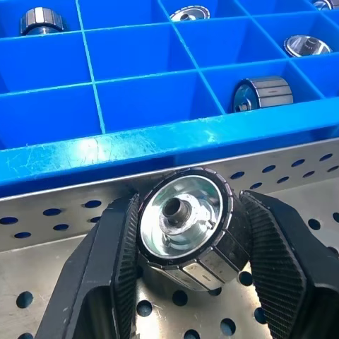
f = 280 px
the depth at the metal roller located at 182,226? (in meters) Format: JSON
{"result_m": 0.09}
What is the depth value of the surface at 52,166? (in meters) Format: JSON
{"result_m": 0.09}
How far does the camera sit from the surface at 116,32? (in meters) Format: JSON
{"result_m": 0.15}
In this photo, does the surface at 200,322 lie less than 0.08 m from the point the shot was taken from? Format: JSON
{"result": false}
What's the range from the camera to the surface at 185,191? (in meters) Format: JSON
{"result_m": 0.09}
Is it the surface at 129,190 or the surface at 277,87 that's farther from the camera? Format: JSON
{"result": "surface at 277,87"}
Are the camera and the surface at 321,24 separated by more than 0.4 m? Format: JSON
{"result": false}
